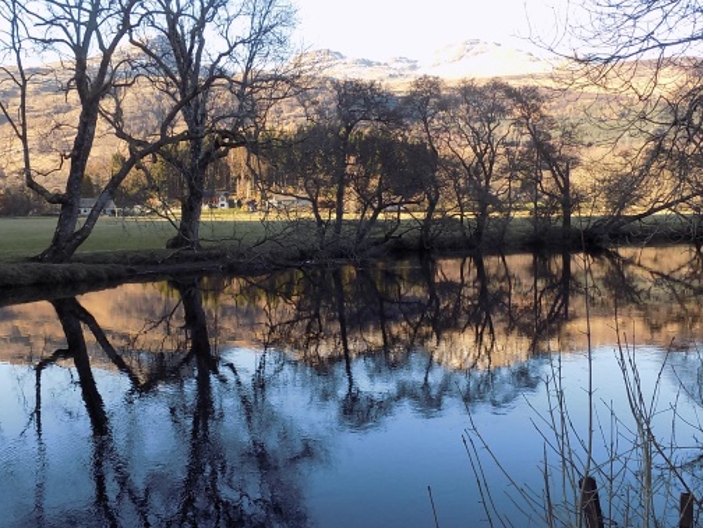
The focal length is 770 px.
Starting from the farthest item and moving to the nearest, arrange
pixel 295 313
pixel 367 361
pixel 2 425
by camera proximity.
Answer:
pixel 295 313 > pixel 367 361 > pixel 2 425

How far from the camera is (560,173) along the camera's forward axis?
42469mm

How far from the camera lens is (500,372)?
51.5ft

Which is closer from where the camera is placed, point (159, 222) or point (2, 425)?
point (2, 425)

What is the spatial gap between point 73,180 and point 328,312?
521 inches

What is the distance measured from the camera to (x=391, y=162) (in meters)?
42.6

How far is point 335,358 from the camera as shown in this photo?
58.5ft

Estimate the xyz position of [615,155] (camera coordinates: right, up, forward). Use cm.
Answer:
(347, 142, 1025)

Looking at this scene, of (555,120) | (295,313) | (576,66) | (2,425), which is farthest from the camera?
(555,120)

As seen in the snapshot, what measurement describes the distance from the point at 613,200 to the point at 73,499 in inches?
293

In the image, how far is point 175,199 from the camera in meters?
43.5

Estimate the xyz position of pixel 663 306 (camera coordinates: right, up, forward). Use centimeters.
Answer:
(949, -130, 2383)

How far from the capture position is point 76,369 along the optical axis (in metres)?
16.3

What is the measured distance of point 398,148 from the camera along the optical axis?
4353 cm

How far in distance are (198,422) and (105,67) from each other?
71.4ft

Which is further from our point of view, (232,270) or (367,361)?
(232,270)

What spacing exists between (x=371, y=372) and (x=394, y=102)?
35.5m

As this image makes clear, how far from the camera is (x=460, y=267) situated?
1574 inches

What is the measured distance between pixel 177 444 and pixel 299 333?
10.1m

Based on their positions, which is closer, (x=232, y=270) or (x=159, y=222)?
(x=232, y=270)

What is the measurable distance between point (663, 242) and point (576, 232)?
679cm

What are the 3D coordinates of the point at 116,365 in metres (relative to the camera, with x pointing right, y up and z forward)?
(-5.20, -2.23, 16.73)

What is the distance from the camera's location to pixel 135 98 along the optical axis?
39694 mm
